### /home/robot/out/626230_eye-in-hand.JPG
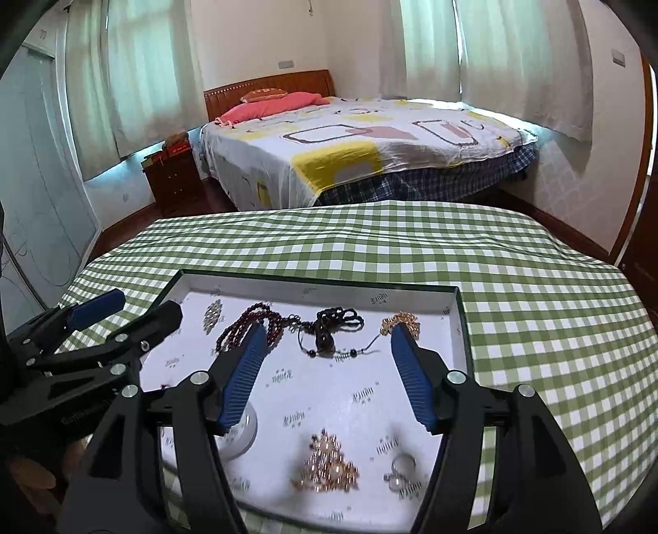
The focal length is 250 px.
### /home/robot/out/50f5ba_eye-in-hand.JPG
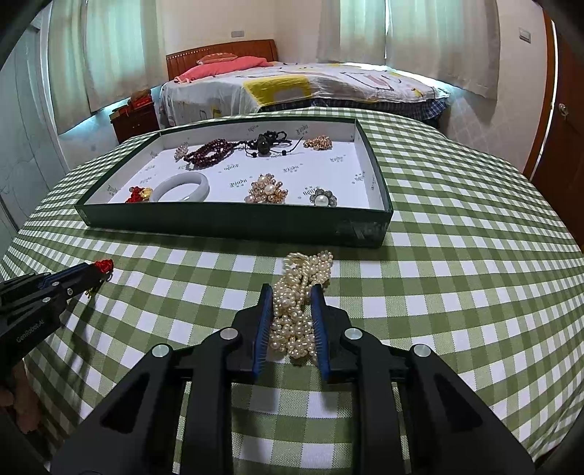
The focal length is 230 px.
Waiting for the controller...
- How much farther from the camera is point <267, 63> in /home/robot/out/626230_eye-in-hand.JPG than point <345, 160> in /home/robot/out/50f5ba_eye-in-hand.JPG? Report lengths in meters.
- 1.66 m.
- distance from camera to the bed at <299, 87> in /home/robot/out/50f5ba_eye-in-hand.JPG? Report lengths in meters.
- 0.58 m.
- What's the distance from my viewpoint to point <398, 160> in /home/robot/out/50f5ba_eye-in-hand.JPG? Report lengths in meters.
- 0.26 m.
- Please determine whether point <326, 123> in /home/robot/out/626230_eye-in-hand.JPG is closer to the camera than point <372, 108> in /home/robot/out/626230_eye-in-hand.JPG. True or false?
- True.
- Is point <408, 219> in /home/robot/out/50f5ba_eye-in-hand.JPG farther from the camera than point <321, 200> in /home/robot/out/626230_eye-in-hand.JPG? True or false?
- False.
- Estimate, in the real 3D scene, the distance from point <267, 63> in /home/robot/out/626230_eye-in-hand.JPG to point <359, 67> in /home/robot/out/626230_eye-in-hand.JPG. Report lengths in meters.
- 0.93 m.
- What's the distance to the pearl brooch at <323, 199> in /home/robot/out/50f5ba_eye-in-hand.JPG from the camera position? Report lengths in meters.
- 0.18 m.
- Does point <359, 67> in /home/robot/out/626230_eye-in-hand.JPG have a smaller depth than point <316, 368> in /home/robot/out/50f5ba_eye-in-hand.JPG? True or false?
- False.
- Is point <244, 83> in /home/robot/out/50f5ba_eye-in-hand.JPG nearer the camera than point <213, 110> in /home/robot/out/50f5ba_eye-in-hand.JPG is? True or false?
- True.
